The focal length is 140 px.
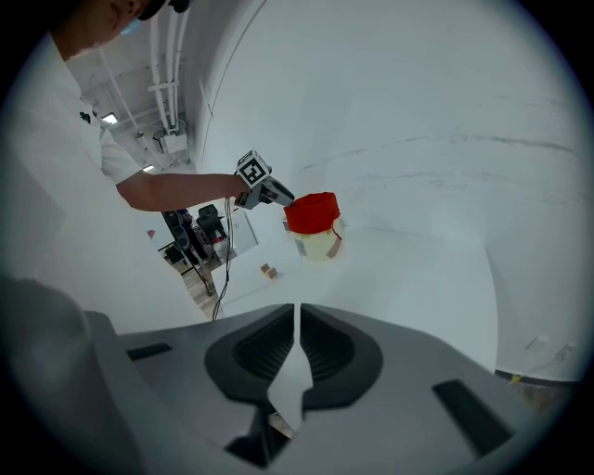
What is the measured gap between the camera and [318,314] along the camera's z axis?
0.086m

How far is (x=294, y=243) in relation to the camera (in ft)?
2.086

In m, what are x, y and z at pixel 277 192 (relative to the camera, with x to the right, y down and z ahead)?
(-0.058, -0.126, 0.397)

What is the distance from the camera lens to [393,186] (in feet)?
1.336

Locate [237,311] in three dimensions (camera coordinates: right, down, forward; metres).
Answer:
(-0.169, 0.214, 0.351)

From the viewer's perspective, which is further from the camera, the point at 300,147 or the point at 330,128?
the point at 300,147

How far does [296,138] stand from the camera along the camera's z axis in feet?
2.000

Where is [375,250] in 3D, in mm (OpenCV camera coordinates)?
(249, 46, 412)

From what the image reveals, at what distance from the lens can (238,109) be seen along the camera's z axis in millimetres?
826

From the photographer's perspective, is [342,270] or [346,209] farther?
[346,209]

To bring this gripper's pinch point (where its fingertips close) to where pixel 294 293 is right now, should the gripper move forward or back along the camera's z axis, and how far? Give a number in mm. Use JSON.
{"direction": "forward", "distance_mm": 256}

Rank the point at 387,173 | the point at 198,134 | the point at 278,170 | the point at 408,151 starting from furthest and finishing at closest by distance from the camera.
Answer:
the point at 198,134, the point at 278,170, the point at 387,173, the point at 408,151

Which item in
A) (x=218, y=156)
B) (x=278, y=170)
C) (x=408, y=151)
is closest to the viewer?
(x=408, y=151)

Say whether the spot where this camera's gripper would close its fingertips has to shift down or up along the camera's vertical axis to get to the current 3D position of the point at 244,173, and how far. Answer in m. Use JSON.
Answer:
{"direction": "up", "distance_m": 0.213}

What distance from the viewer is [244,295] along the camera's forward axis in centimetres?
40.9

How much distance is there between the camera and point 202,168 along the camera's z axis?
2.674 meters

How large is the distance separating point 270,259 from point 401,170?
57.8 centimetres

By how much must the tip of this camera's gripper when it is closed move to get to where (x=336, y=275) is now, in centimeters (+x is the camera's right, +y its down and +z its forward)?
(11.7, 5.8, 27.1)

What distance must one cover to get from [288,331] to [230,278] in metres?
0.507

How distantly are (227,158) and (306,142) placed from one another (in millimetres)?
1223

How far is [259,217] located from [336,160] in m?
1.054

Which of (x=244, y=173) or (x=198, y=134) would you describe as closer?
(x=244, y=173)

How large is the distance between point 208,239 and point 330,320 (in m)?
2.863

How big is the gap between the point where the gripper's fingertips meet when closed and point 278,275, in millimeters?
366

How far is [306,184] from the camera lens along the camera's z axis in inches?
27.91

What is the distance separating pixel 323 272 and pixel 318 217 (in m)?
0.162

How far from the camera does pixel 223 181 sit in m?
0.343
